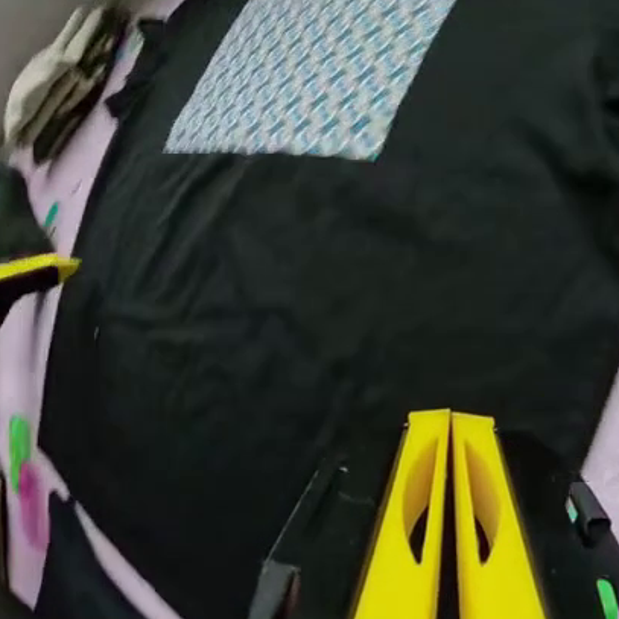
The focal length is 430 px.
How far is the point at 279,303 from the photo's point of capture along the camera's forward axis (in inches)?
11.72

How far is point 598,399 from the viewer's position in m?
0.17

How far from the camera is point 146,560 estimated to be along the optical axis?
35.4cm

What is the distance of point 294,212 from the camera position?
0.31m

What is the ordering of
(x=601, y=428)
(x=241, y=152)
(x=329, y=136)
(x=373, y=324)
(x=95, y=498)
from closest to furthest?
(x=601, y=428) → (x=373, y=324) → (x=329, y=136) → (x=241, y=152) → (x=95, y=498)

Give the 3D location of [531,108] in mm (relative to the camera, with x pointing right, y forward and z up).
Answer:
(118, 217, 124)

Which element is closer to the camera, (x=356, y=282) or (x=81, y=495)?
(x=356, y=282)

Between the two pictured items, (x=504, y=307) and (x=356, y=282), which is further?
(x=356, y=282)

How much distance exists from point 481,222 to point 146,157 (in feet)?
1.28

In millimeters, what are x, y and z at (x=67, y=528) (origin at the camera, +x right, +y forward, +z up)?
(-298, 427, -225)

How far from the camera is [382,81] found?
0.965 ft

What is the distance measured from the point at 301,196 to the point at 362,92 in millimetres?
90

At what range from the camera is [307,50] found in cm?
35.4

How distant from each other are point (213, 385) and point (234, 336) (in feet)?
0.13

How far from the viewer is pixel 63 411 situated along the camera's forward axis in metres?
0.49

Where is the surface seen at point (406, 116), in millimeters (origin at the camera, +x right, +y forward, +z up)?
(57, 272, 131)

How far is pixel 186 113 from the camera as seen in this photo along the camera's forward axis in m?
0.44

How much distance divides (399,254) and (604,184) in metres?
0.12

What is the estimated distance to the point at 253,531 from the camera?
278 mm

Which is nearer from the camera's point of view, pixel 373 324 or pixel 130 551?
pixel 373 324

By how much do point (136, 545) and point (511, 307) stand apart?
1.286 ft

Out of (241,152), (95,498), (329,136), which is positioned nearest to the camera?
(329,136)

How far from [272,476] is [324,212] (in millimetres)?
179
